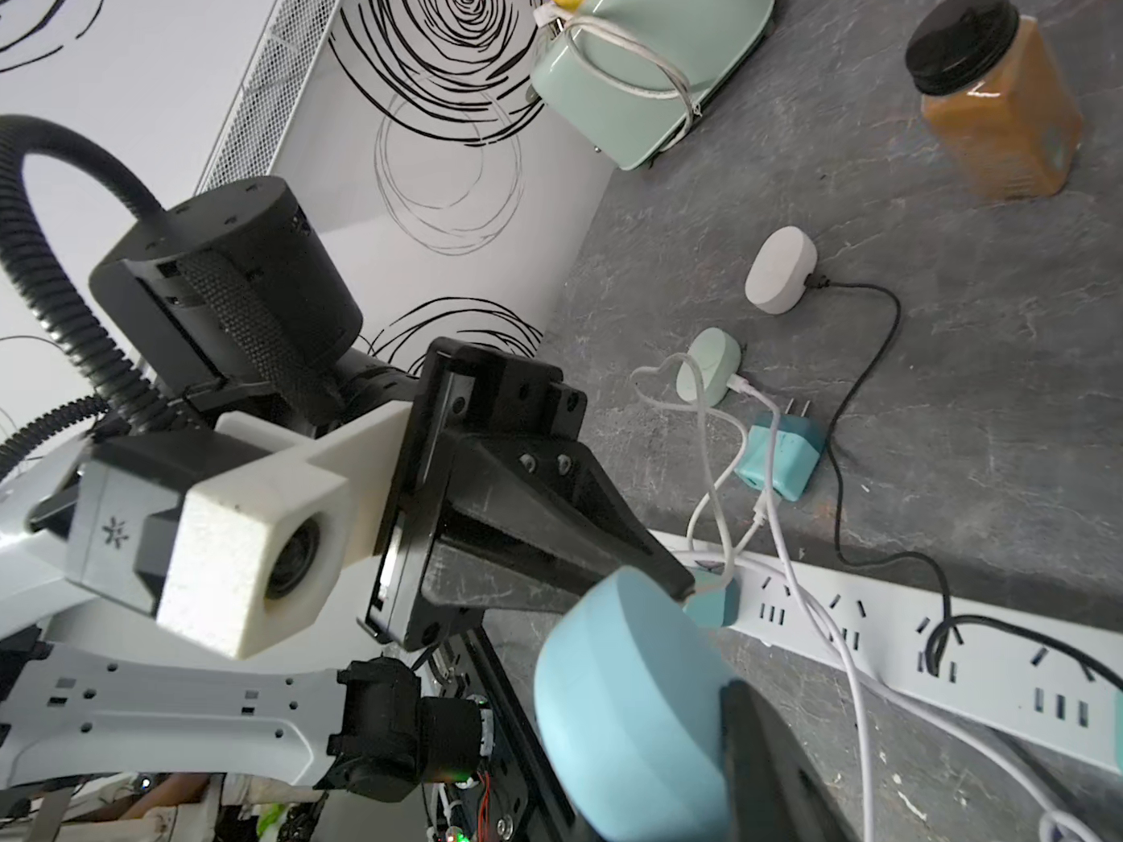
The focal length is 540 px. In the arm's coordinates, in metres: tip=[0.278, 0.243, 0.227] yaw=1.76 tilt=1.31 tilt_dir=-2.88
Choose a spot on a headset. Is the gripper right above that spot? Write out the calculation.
Headset: pixel (631, 720)
Spot straight below the gripper: (620, 689)
Offset right in the picture ~ 0.008 m
Offset up in the picture ~ -0.012 m
Picture right, in the arm's axes = (cos(yaw), sin(yaw)) = (cos(1.76), sin(1.76)) = (-0.188, 0.982)
Picture up, in the arm's axes = (-sin(yaw), cos(yaw)) = (-0.982, -0.188)
Move = offset right * picture right + offset up * picture up = 0.008 * (-0.188, 0.982) + (-0.012) * (-0.982, -0.188) = (0.010, 0.010) m
Target = tip + move = (0.278, 0.243) + (0.010, 0.010) = (0.288, 0.253) m
Length of the move = sqrt(0.010**2 + 0.010**2) = 0.014 m
Lined up (within 0.02 m)? 0.014 < 0.02, so yes
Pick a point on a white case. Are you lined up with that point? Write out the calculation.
White case: pixel (782, 282)
Spot straight below the gripper: (620, 689)
Offset right in the picture ~ 0.088 m
Offset up in the picture ~ 0.329 m
Picture right, in the arm's axes = (cos(yaw), sin(yaw)) = (cos(1.76), sin(1.76)) = (-0.188, 0.982)
Picture up, in the arm's axes = (-sin(yaw), cos(yaw)) = (-0.982, -0.188)
Move = offset right * picture right + offset up * picture up = 0.088 * (-0.188, 0.982) + 0.329 * (-0.982, -0.188) = (-0.340, 0.025) m
Target = tip + move = (0.278, 0.243) + (-0.340, 0.025) = (-0.062, 0.268) m
Length of the move = sqrt((-0.340)**2 + 0.025**2) = 0.341 m
Lined up (within 0.02 m)? 0.341 >= 0.02, so no
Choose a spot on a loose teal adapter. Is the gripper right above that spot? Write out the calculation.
Loose teal adapter: pixel (796, 465)
Spot straight below the gripper: (620, 689)
Offset right in the picture ~ 0.064 m
Offset up in the picture ~ 0.182 m
Picture right, in the arm's axes = (cos(yaw), sin(yaw)) = (cos(1.76), sin(1.76)) = (-0.188, 0.982)
Picture up, in the arm's axes = (-sin(yaw), cos(yaw)) = (-0.982, -0.188)
Move = offset right * picture right + offset up * picture up = 0.064 * (-0.188, 0.982) + 0.182 * (-0.982, -0.188) = (-0.191, 0.029) m
Target = tip + move = (0.278, 0.243) + (-0.191, 0.029) = (0.087, 0.272) m
Length of the move = sqrt((-0.191)**2 + 0.029**2) = 0.193 m
Lined up (within 0.02 m)? 0.193 >= 0.02, so no
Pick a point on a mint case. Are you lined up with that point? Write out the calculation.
Mint case: pixel (712, 361)
Spot straight below the gripper: (620, 689)
Offset right in the picture ~ 0.025 m
Offset up in the picture ~ 0.289 m
Picture right, in the arm's axes = (cos(yaw), sin(yaw)) = (cos(1.76), sin(1.76)) = (-0.188, 0.982)
Picture up, in the arm's axes = (-sin(yaw), cos(yaw)) = (-0.982, -0.188)
Move = offset right * picture right + offset up * picture up = 0.025 * (-0.188, 0.982) + 0.289 * (-0.982, -0.188) = (-0.288, -0.030) m
Target = tip + move = (0.278, 0.243) + (-0.288, -0.030) = (-0.010, 0.213) m
Length of the move = sqrt((-0.288)**2 + (-0.030)**2) = 0.290 m
Lined up (within 0.02 m)? 0.290 >= 0.02, so no
